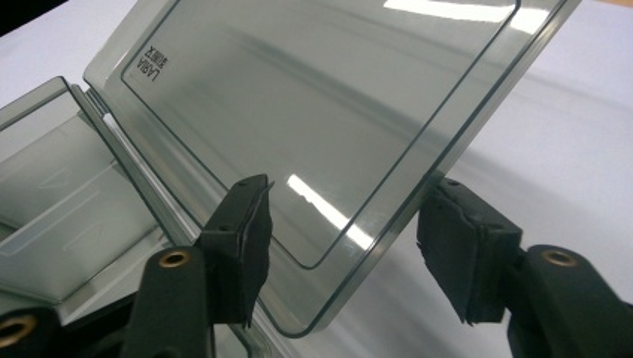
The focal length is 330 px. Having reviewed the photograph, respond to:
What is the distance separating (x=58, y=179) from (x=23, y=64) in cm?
21.4

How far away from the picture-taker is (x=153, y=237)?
153 millimetres

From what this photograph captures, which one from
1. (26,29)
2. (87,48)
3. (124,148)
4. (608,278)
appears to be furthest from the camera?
(26,29)

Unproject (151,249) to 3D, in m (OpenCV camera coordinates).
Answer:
(-0.076, 0.033, 0.151)

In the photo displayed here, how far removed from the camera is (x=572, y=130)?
0.455 ft

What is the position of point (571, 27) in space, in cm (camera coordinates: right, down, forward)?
(13.6, -8.1, 17.1)

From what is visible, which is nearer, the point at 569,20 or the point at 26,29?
the point at 569,20

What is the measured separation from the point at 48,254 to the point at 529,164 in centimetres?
19.8

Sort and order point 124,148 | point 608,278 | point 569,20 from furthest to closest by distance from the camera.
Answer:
point 569,20 → point 124,148 → point 608,278

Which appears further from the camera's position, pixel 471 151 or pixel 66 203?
pixel 471 151

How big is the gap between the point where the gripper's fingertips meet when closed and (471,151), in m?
0.07

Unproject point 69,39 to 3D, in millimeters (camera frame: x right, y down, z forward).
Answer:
(-230, -131, 300)

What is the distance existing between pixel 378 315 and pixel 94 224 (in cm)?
12.0

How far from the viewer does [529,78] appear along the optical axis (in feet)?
0.52

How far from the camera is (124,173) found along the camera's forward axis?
13.1 cm

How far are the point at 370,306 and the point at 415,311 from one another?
16 millimetres

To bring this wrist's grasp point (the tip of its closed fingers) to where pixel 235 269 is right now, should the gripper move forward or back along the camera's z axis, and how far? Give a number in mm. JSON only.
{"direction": "back", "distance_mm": 46}

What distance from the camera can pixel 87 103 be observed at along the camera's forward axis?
159mm

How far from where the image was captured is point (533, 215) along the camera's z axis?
0.12 meters

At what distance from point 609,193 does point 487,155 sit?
4.4cm

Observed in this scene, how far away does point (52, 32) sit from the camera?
316 millimetres

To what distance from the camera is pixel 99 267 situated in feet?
0.48

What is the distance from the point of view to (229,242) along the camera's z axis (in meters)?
0.07

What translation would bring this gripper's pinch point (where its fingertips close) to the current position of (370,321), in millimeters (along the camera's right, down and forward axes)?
(11, 43, 4)

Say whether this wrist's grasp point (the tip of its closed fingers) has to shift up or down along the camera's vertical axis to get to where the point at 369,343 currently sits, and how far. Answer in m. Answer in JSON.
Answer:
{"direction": "down", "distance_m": 0.049}

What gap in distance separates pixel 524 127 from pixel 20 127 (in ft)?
0.84
